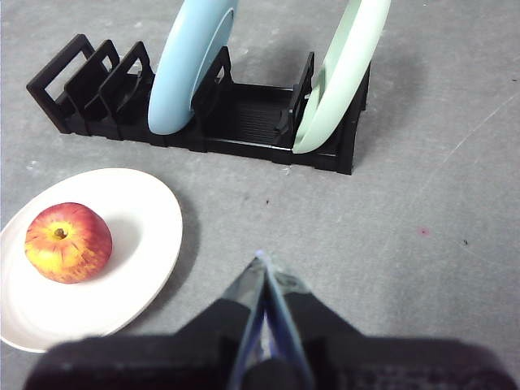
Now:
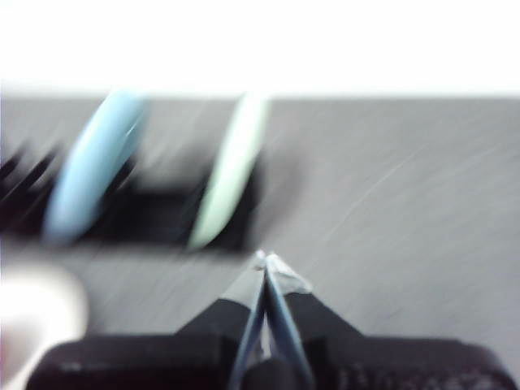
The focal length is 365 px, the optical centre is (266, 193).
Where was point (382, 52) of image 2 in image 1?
out of view
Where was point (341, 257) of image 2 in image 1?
[461, 185]
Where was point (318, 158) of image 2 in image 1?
[439, 60]
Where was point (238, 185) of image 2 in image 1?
[352, 92]
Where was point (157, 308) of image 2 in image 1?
[251, 219]
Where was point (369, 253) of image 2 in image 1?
[498, 182]
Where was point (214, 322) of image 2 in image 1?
on the gripper
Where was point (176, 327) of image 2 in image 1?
[271, 240]
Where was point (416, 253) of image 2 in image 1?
out of view
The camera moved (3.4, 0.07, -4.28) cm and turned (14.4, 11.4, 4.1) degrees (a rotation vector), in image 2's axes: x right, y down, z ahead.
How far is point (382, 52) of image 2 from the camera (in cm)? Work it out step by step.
Match in image 1: out of view, so can't triangulate
Estimated depth ≈ 74.1 cm
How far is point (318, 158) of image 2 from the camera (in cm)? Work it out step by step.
Match in image 1: (439, 60)
Lens distortion: small
Without the rotation = (439, 60) rotated by (-14.4, -11.4, -4.1) degrees = (344, 154)
Shift in x = 344 − 318 = 26 px
Pixels from centre = 344 − 266 = 78 px
Depth = (focal length × move right − pixels from centre × move ahead) ÷ shift = (365 × 3.4 − 78 × (-4.28)) ÷ 26 = (1241 − (-333.84)) ÷ 26 = 1574.84 ÷ 26 = 60.6 cm
